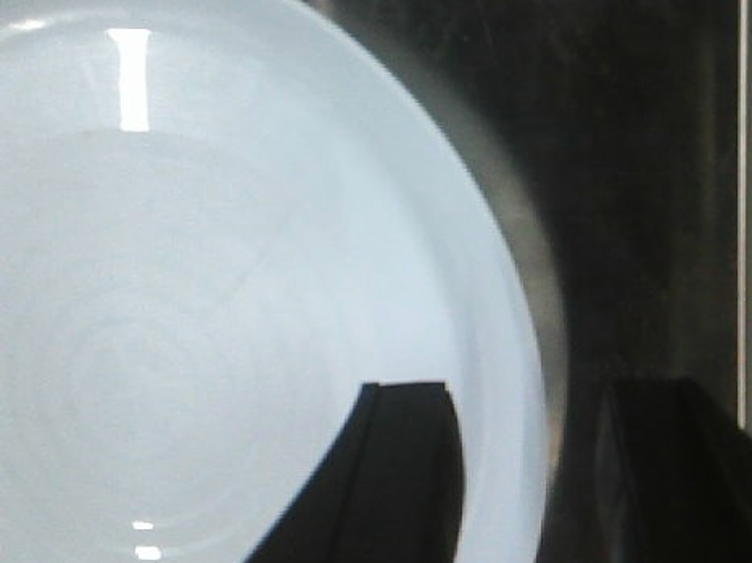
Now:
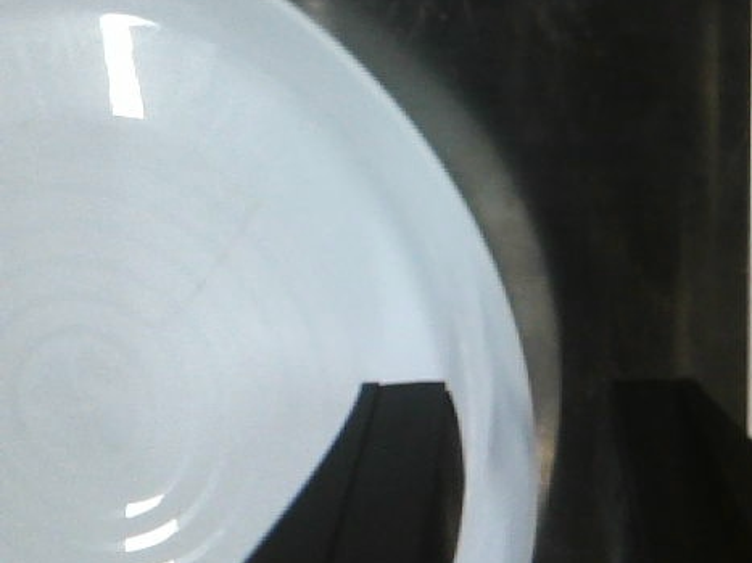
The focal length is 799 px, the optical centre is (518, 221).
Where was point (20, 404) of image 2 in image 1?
[73, 389]
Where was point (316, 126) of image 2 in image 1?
[350, 135]
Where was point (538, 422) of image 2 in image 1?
[548, 405]
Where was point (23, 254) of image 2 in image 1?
[81, 251]
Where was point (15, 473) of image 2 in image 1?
[65, 454]
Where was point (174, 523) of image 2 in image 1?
[212, 500]
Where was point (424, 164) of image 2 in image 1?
[449, 167]
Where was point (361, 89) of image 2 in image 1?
[394, 100]
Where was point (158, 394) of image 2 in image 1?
[201, 380]
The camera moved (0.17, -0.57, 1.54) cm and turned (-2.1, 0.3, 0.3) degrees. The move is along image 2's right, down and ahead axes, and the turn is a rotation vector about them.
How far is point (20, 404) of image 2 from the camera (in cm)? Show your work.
Match in image 1: (73, 389)
Lens distortion: small
Without the rotation = (73, 389) rotated by (2.1, -0.3, -0.3) degrees = (71, 361)
Shift in x = 71 - 20 = 51 px
Pixels from centre = 71 - 518 = -447 px
Depth = (focal length · move right - pixels from centre · move ahead) / shift = (799 · 0.17 - (-447) · 1.54) / 51 = (135.83 - (-688.38)) / 51 = 824.21 / 51 = 16.2 cm
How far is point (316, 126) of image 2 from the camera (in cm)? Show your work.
Match in image 1: (350, 135)
Lens distortion: small
Without the rotation = (350, 135) rotated by (2.1, -0.3, -0.3) degrees = (344, 106)
Shift in x = 344 - 316 = 28 px
Pixels from centre = 344 - 518 = -174 px
Depth = (focal length · move right - pixels from centre · move ahead) / shift = (799 · 0.17 - (-174) · 1.54) / 28 = (135.83 - (-267.96)) / 28 = 403.79 / 28 = 14.4 cm
